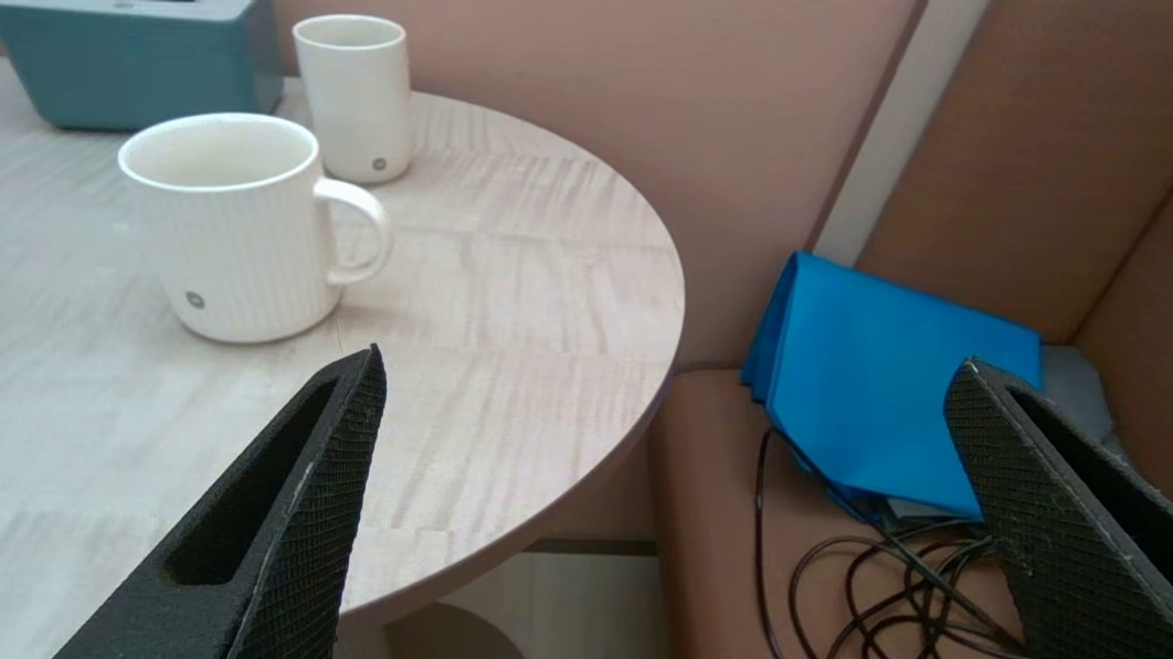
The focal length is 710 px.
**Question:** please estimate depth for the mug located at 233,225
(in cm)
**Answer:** That's 33.2 cm.

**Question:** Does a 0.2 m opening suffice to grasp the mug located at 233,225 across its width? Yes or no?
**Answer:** yes

